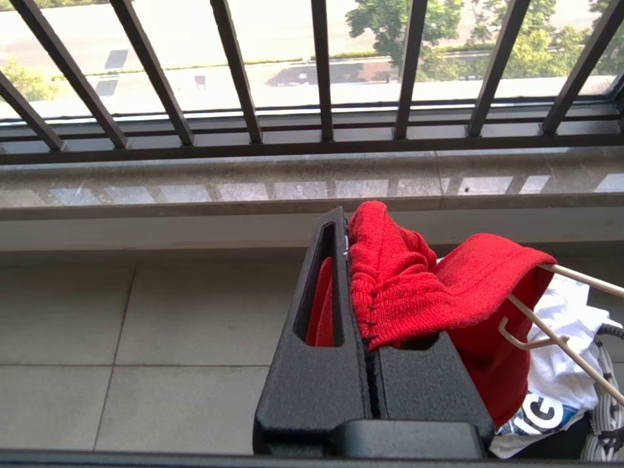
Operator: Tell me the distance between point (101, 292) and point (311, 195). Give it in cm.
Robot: Just about 60.2 cm.
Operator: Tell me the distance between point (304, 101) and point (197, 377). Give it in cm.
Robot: Just about 61.0 cm.
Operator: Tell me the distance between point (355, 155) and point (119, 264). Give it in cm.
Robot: Just about 65.1 cm.
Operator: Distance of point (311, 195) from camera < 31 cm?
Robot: no
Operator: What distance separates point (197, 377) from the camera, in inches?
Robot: Somewhere near 35.5 in.
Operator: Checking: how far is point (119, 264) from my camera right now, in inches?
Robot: Maybe 41.3 in.
